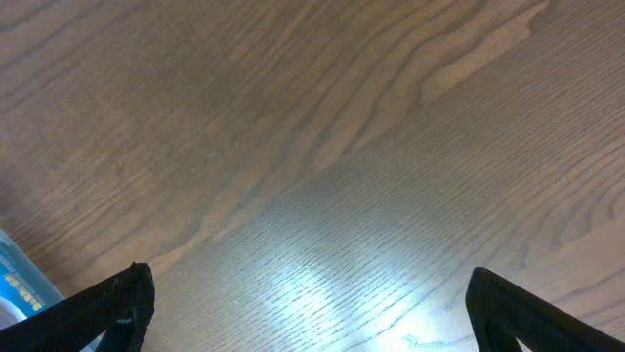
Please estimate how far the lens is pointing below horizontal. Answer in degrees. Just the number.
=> 79
